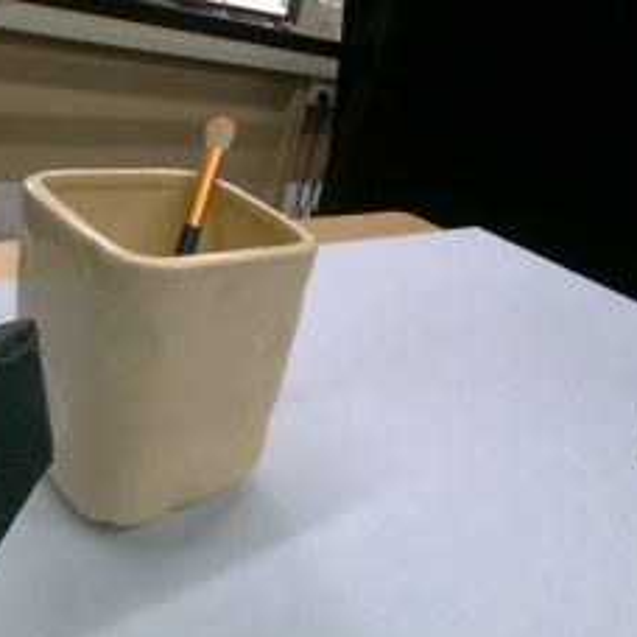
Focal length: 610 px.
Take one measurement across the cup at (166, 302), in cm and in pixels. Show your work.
Actual span ≈ 13.3 cm
Edge pixels: (166, 171), (166, 512)
Apparent span = 512 - 171 = 341 px
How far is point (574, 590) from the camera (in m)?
0.25
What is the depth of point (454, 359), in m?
0.41
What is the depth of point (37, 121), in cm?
148.7
